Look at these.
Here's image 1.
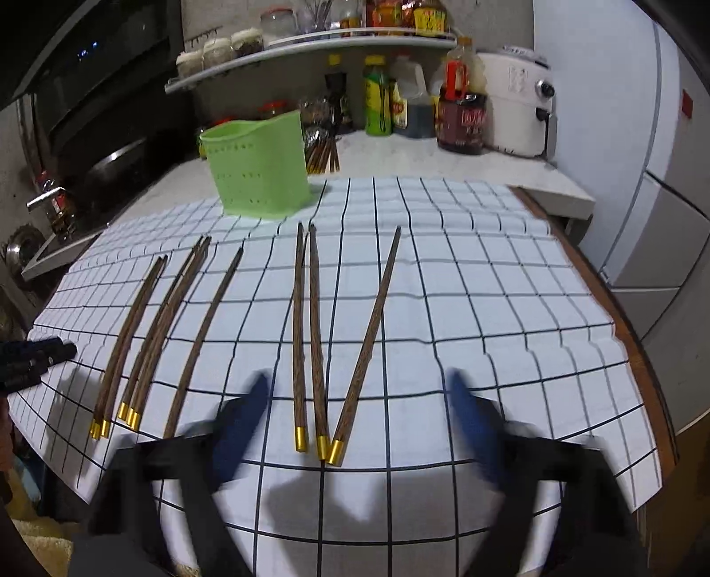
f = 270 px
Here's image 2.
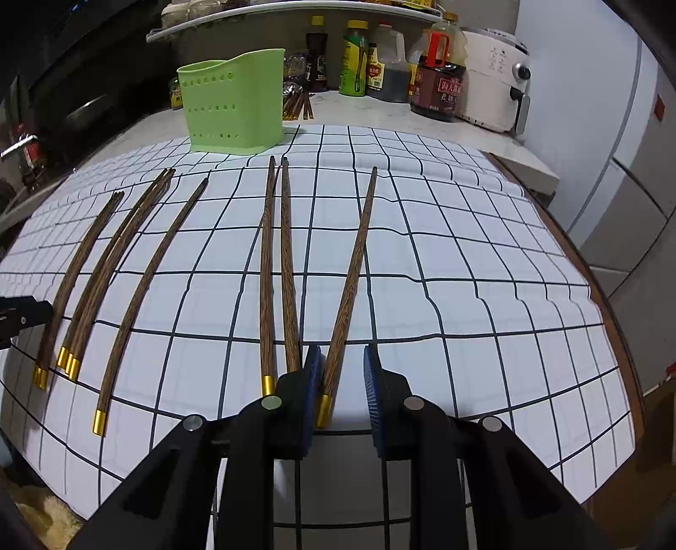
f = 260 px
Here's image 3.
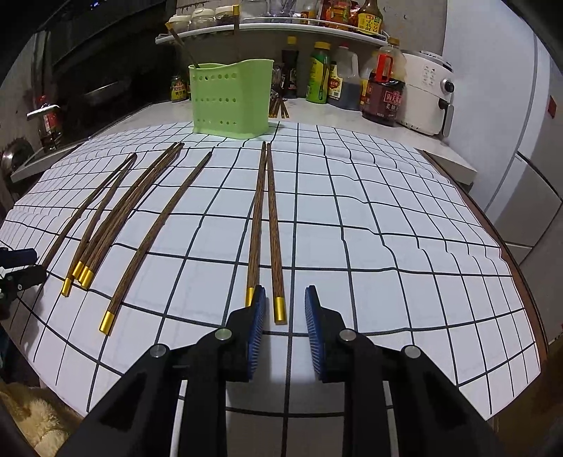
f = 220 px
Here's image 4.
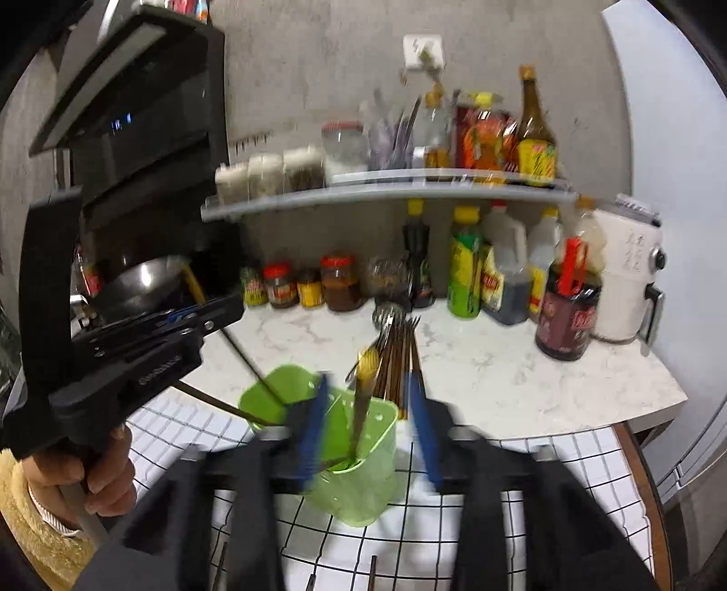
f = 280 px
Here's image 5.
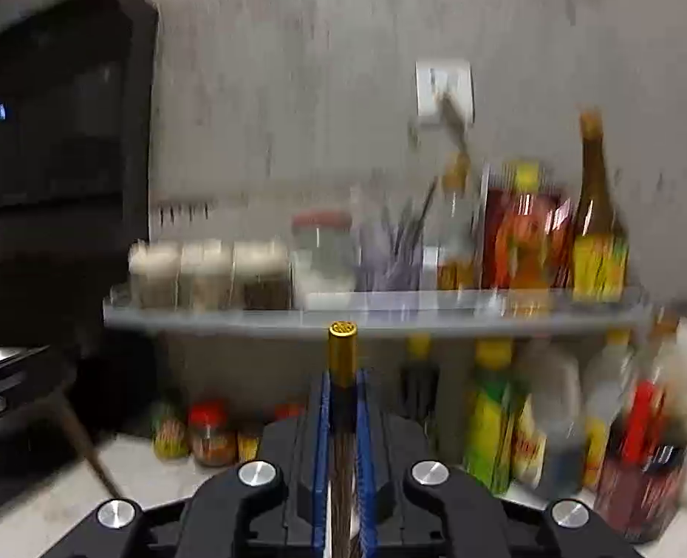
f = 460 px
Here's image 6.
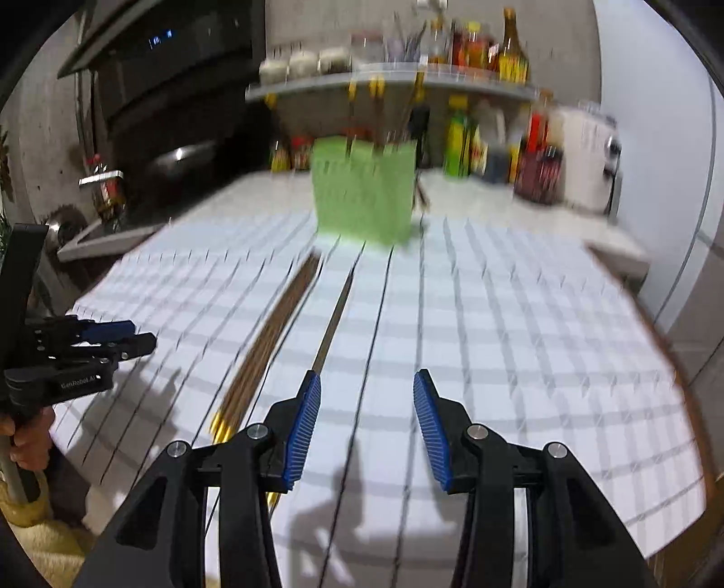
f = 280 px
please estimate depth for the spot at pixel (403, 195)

13.7 inches.

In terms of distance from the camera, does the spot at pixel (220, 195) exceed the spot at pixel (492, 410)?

Yes.

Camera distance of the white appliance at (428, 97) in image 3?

18.3 inches.

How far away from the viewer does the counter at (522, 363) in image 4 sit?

17.6 inches.

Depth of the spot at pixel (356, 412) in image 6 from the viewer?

7.5 inches.

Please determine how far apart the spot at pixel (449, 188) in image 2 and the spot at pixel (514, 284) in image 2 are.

5.3 inches.

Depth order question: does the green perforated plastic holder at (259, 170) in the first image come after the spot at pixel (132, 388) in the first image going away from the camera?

Yes.

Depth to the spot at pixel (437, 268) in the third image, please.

6.2 inches.

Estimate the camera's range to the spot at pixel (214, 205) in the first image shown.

16.2 inches.

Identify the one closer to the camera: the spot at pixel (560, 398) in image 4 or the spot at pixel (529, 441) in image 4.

The spot at pixel (529, 441) in image 4.

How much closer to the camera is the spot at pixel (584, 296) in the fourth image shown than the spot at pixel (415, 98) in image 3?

4.8 inches.

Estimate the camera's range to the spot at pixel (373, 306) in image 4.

27.2 inches.

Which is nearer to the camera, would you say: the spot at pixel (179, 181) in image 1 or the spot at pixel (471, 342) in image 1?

The spot at pixel (471, 342) in image 1.

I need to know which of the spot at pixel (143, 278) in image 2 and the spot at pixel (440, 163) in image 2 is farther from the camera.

The spot at pixel (440, 163) in image 2.

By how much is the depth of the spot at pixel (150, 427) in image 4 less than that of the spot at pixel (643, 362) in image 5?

4.3 inches.

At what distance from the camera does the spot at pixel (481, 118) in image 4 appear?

16.0 inches.

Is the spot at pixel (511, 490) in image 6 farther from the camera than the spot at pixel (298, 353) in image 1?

No.

